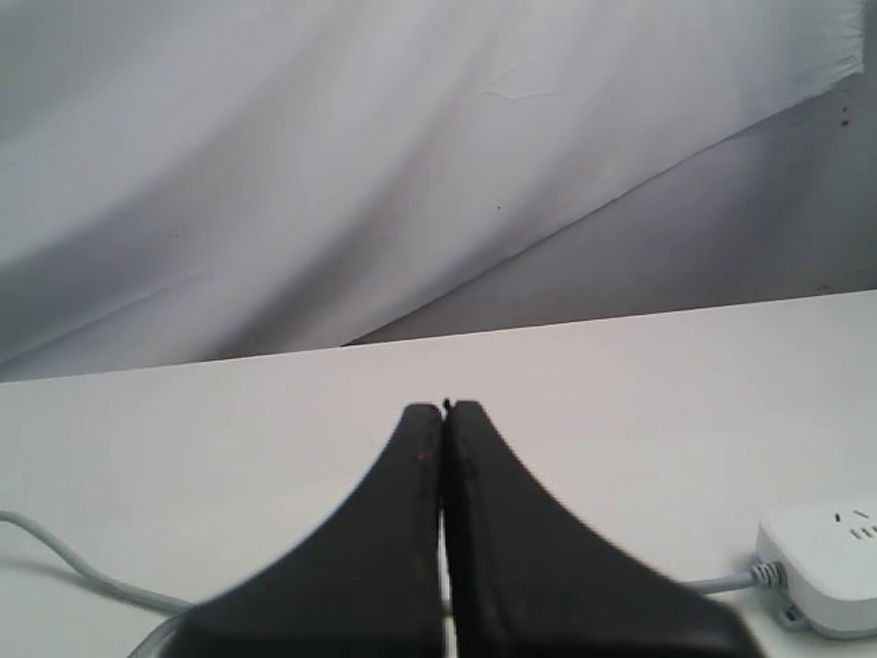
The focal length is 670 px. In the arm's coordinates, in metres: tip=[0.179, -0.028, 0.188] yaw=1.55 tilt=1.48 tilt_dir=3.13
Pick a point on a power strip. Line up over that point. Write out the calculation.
Power strip: pixel (829, 565)
Where the gripper would land: below the image
Gap right in the image ≈ 0.184 m
Gap up in the image ≈ 0.154 m
Image right, in the arm's axes = (cos(yaw), sin(yaw)) = (cos(1.55), sin(1.55)) = (0.021, 1.000)
Image up, in the arm's axes = (-sin(yaw), cos(yaw)) = (-1.000, 0.021)
Move = gap right × image right + gap up × image up = 0.184 × (0.021, 1.000) + 0.154 × (-1.000, 0.021) = (-0.150, 0.187) m
Goal = tip + move = (0.179, -0.028) + (-0.150, 0.187) = (0.029, 0.159) m
Distance to move = √((-0.150)² + 0.187²) = 0.240 m
Lined up to begin with (within 0.02 m)? 0.240 ≥ 0.02, so no
